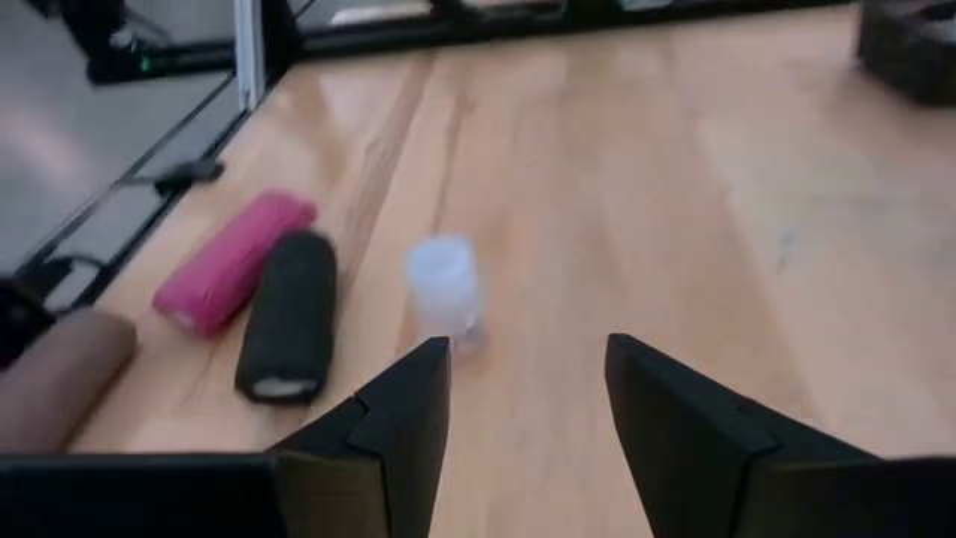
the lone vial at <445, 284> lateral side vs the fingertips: left
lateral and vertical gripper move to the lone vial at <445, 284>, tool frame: left 2.6 cm / down 2.5 cm
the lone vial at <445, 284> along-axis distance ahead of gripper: 10.6 cm
